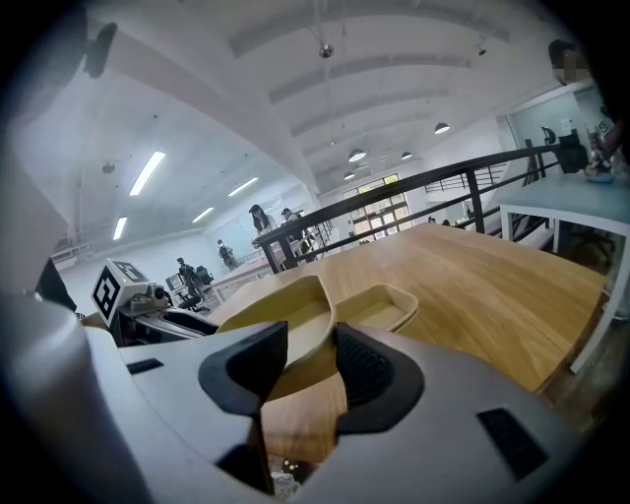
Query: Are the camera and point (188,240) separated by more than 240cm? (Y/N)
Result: Y
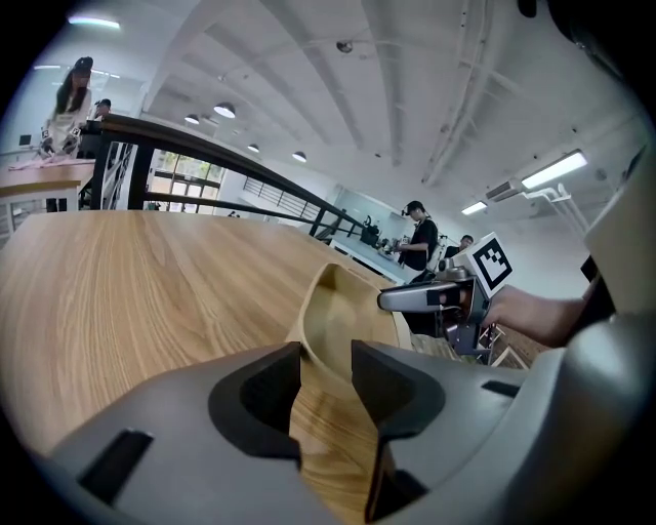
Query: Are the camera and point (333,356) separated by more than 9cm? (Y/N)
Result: Y
